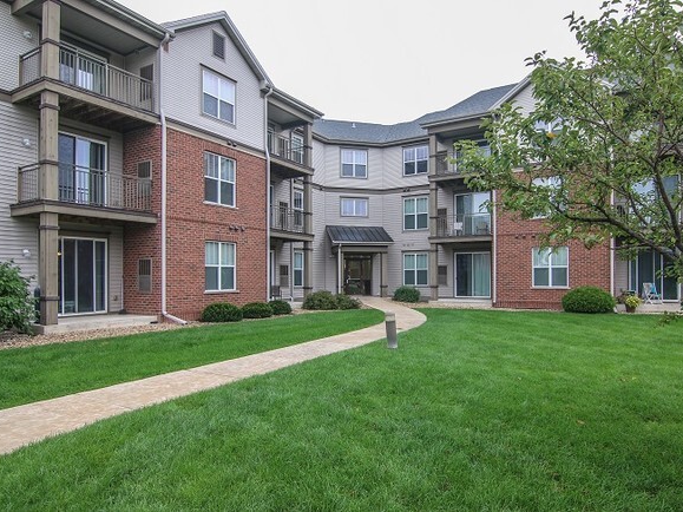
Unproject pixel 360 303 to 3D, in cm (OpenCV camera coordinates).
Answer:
(85, 213, 2112)

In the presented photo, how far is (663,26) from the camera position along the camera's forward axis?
322 centimetres

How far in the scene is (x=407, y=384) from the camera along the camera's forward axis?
234 inches

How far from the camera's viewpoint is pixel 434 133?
74.3 ft

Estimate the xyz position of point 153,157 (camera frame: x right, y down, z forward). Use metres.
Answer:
(-5.67, -2.98, 14.58)

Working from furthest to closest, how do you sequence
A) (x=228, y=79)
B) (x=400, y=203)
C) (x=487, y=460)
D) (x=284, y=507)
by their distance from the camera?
(x=400, y=203)
(x=228, y=79)
(x=487, y=460)
(x=284, y=507)

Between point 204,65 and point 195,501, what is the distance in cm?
1576

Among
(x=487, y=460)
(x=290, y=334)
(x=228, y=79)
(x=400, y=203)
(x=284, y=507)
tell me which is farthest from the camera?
(x=400, y=203)

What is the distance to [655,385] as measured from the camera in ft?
20.1

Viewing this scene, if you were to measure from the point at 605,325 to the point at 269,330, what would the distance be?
9.19 metres

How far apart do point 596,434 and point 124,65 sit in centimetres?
1617

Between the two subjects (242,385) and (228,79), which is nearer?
(242,385)

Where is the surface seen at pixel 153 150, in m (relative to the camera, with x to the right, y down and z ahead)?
(-5.67, -3.20, 14.58)

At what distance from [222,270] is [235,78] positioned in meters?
7.08

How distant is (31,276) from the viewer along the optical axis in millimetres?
12420

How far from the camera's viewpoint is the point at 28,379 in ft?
22.1

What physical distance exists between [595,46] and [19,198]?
44.6 feet

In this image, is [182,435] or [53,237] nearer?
[182,435]

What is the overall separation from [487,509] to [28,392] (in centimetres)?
573

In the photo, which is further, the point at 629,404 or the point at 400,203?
the point at 400,203

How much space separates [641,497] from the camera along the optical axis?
321 centimetres

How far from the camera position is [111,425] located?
4.54 meters

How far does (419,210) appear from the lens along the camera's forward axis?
26.0 m
